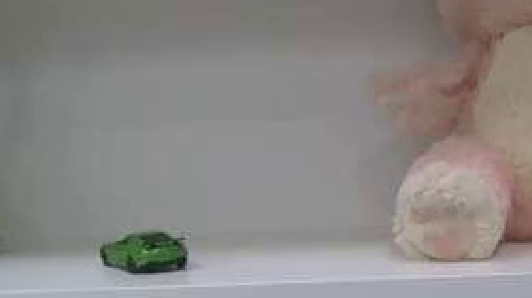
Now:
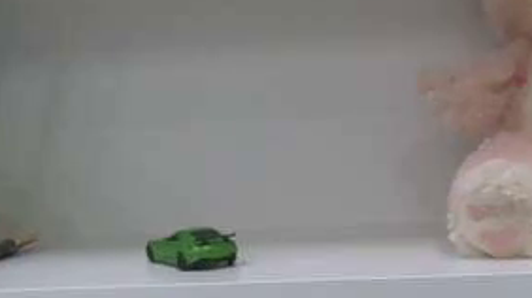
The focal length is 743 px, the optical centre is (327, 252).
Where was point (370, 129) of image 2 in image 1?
[331, 132]
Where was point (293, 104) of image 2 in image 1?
[254, 107]
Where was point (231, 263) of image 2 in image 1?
[181, 266]
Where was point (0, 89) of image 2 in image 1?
out of view
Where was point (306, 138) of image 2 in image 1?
[268, 141]
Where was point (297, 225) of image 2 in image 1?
[259, 227]
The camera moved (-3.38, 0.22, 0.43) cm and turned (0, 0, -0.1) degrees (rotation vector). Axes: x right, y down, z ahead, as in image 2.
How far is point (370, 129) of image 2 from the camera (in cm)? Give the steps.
Same point in image 1: (331, 132)
Lens distortion: small
Corrected for the turn = (331, 132) rotated by (0, 0, 0.1) degrees = (331, 132)
Parallax in x = 331 − 370 = -39 px
Pixels from centre = 331 − 327 = 4 px
Depth = (focal length × move right − pixels from centre × move ahead) ÷ parallax = (743 × (-3.38) − 4 × 0.43) ÷ (-39) = (-2511.34 − 1.72) ÷ (-39) = -2513.06 ÷ (-39) = 64.4 cm
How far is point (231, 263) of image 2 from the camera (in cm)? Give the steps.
Same point in image 1: (181, 266)
Lens distortion: small
Corrected for the turn = (181, 266) rotated by (0, 0, 0.1) degrees = (181, 266)
Parallax in x = 181 − 231 = -50 px
Pixels from centre = 181 − 327 = -146 px
Depth = (focal length × move right − pixels from centre × move ahead) ÷ parallax = (743 × (-3.38) − (-146) × 0.43) ÷ (-50) = (-2511.34 − (-62.78)) ÷ (-50) = -2448.56 ÷ (-50) = 49.0 cm
